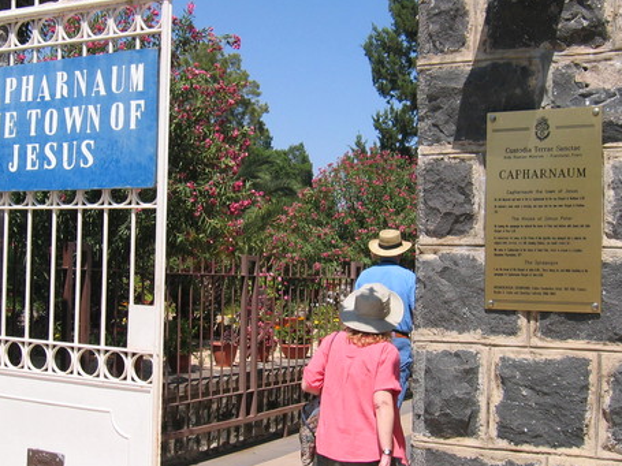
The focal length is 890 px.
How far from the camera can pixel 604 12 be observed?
295cm

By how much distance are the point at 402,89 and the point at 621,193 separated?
23094mm

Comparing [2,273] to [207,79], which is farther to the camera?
[207,79]

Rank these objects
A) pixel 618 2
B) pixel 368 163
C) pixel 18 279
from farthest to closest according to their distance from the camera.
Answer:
pixel 368 163 > pixel 18 279 > pixel 618 2

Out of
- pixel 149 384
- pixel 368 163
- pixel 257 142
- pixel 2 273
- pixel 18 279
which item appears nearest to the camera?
pixel 149 384

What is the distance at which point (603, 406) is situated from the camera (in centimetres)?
286

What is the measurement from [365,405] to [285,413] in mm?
4856

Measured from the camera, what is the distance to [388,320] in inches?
164

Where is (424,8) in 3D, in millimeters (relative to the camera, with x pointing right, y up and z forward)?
(408, 807, 3215)

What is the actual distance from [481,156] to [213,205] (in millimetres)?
4828

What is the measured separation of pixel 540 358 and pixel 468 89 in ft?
3.13

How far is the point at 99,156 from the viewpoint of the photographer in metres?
4.02

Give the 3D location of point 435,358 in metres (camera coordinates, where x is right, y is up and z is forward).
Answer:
(0.43, -0.44, 3.08)

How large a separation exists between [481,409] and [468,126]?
975 millimetres

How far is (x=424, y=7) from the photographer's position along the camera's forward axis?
3.22 m

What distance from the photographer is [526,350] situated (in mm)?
2969

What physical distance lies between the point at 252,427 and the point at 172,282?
2097 mm

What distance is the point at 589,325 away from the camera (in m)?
2.89

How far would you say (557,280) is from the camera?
2.94 meters

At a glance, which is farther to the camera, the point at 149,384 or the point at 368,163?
the point at 368,163

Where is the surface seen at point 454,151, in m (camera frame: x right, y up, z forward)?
(0.50, 0.29, 3.12)

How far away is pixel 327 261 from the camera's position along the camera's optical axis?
1782 cm

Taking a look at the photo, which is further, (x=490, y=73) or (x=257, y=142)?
(x=257, y=142)
